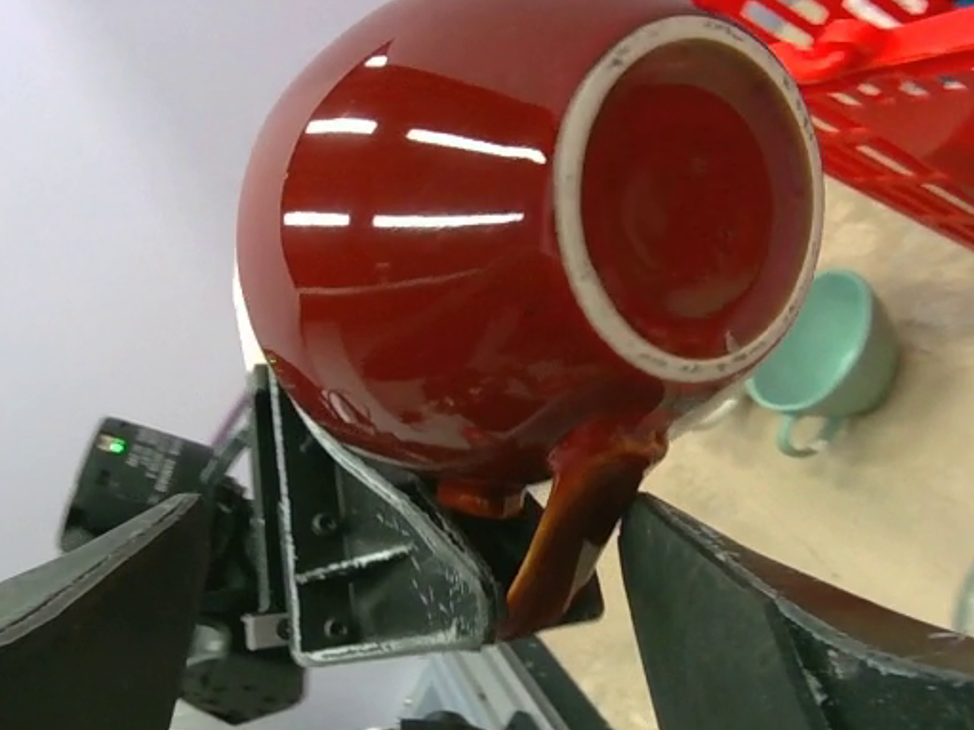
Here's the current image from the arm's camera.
Which direction, right or left, must x grow across the image so that the red mug at (530, 216) gets a larger x than the teal mug at (849, 365)?
left
If a vertical crop line were drawn between the handle at (831, 425) and the red mug at (530, 216), which side, left or right, should you keep to retain the handle at (831, 425)?
right
Which of the teal mug at (849, 365) or the red mug at (530, 216) could the wrist camera touch with a shorter straight move?
the red mug
With only the camera's flash lighting them and equally reflective surfaces, which should I tell someone will look dimmer, the red mug at (530, 216) or the handle at (831, 425)?
the handle
Would an arrow drawn from the gripper pointing toward the teal mug at (849, 365) aim to the left or right?
right
